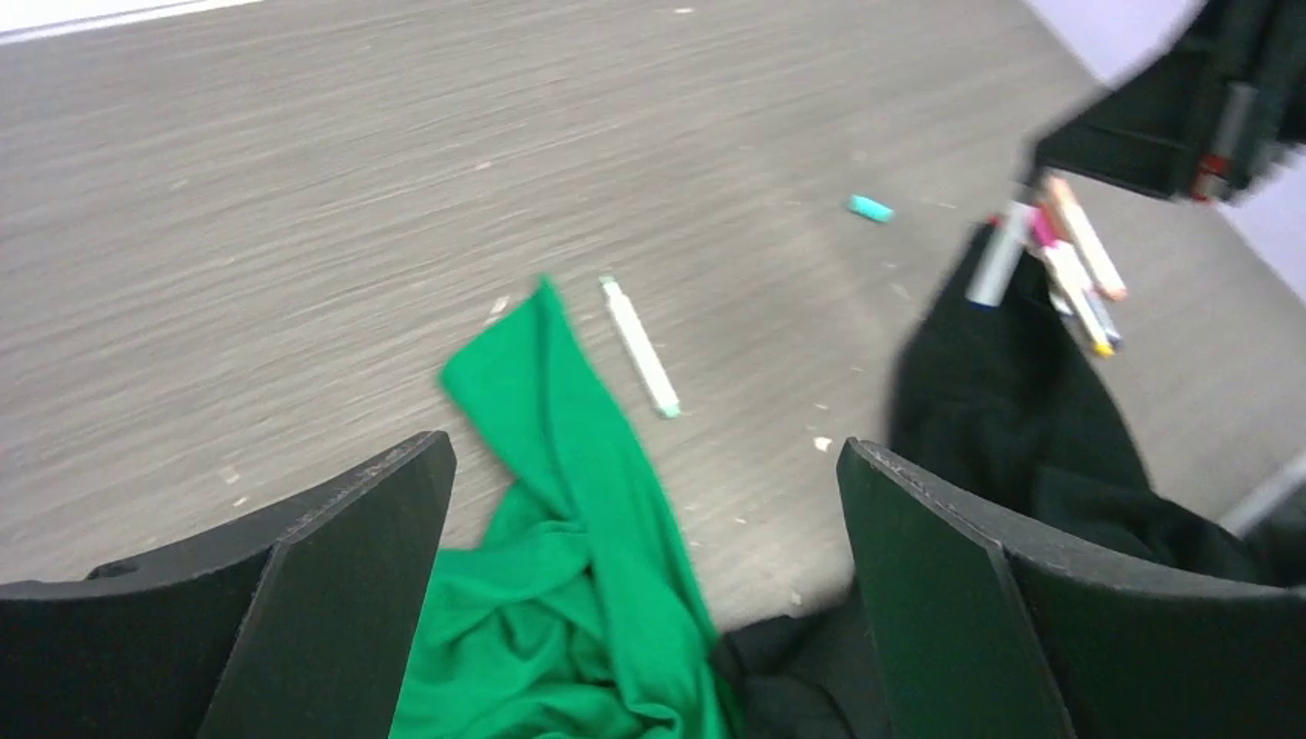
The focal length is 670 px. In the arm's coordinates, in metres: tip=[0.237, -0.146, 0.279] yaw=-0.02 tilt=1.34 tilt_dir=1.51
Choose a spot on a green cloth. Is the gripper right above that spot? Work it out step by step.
Green cloth: at (564, 639)
Spot straight below the gripper: (565, 596)
Offset right in the image: about 0.001 m
Offset up in the image: about -0.021 m
Image right, in the arm's axes = (cos(yaw), sin(yaw)) = (cos(-0.02), sin(-0.02)) = (1.000, -0.020)
Image up, in the arm's axes = (-sin(yaw), cos(yaw)) = (0.020, 1.000)
Move = offset right * image right + offset up * image up = 0.001 * (1.000, -0.020) + (-0.021) * (0.020, 1.000) = (0.001, -0.021) m
Goal = tip + move = (0.237, -0.146) + (0.001, -0.021) = (0.238, -0.167) m
Distance to move = sqrt(0.001^2 + (-0.021)^2) = 0.021 m
Lined up (within 0.02 m)? 0.021 >= 0.02, so no
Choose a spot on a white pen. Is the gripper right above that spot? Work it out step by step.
White pen: at (655, 377)
Spot straight below the gripper: (565, 596)
Offset right in the image: about 0.054 m
Offset up in the image: about 0.145 m
Image right, in the arm's axes = (cos(yaw), sin(yaw)) = (cos(-0.02), sin(-0.02)) = (1.000, -0.020)
Image up, in the arm's axes = (-sin(yaw), cos(yaw)) = (0.020, 1.000)
Move = offset right * image right + offset up * image up = 0.054 * (1.000, -0.020) + 0.145 * (0.020, 1.000) = (0.057, 0.144) m
Goal = tip + move = (0.237, -0.146) + (0.057, 0.144) = (0.294, -0.002) m
Distance to move = sqrt(0.057^2 + 0.144^2) = 0.155 m
Lined up (within 0.02 m)? 0.155 >= 0.02, so no
